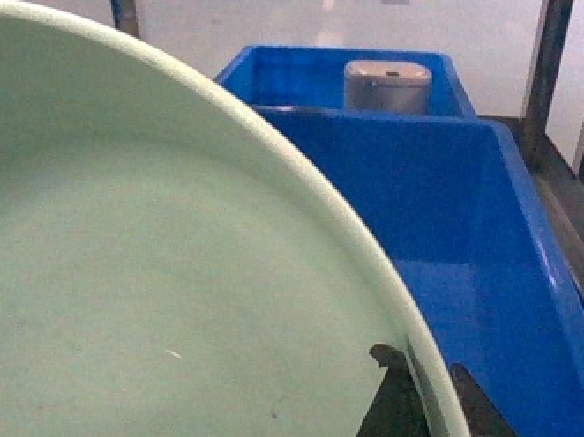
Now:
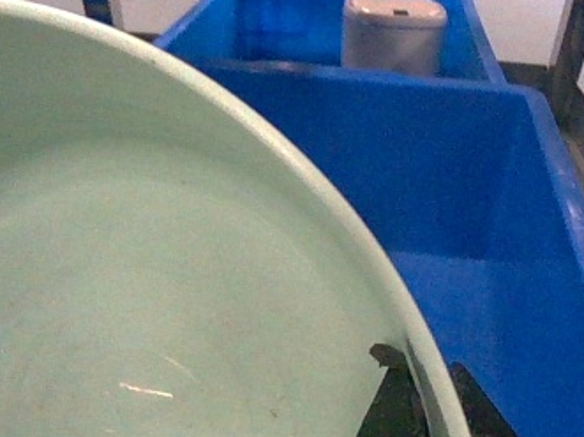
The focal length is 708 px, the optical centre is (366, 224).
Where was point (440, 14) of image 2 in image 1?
[425, 75]
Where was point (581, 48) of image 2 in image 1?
[546, 101]
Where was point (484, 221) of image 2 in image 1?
[464, 232]
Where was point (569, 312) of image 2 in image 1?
[522, 269]
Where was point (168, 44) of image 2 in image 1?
hidden
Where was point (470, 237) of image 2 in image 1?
[453, 246]
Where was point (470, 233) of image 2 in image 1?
[453, 243]
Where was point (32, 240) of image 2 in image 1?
moved
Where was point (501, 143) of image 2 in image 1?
[475, 167]
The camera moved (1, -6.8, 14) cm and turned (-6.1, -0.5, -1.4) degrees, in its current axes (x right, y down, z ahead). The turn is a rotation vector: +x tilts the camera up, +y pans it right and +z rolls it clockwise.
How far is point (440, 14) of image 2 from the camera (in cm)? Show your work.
Match in image 1: (425, 75)
Lens distortion: small
With the camera's turn undone = (425, 75) rotated by (6.1, 0.5, 1.4) degrees = (438, -4)
Disparity in y = -4 - 14 = -18 px
Pixels from centre = -4 - 224 = -228 px
Depth = (focal length * move down - pixels from centre * move ahead) / disparity = (708 * (-6.8) - (-228) * 14) / (-18) = (-4814.4 - (-3192)) / (-18) = -1622.4 / (-18) = 90.1 cm
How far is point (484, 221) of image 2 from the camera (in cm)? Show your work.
Match in image 1: (464, 232)
Lens distortion: small
With the camera's turn undone = (464, 232) rotated by (6.1, 0.5, 1.4) degrees = (471, 159)
Disparity in y = 159 - 221 = -62 px
Pixels from centre = 159 - 224 = -65 px
Depth = (focal length * move down - pixels from centre * move ahead) / disparity = (708 * (-6.8) - (-65) * 14) / (-62) = (-4814.4 - (-910)) / (-62) = -3904.4 / (-62) = 63.0 cm
